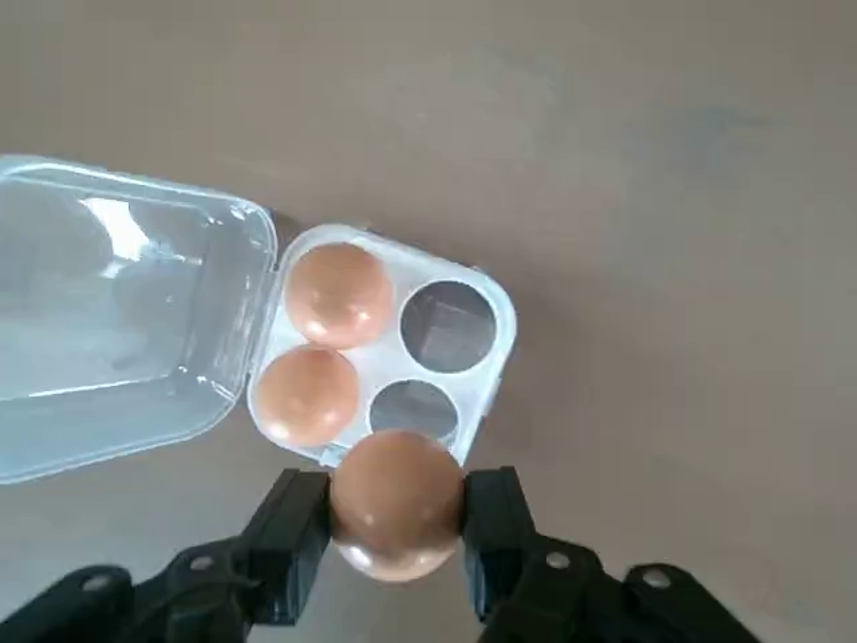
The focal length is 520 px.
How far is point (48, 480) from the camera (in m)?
0.285
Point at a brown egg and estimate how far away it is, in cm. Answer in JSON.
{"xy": [338, 288], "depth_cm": 19.5}
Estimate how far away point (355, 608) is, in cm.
29.6
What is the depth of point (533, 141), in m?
0.229
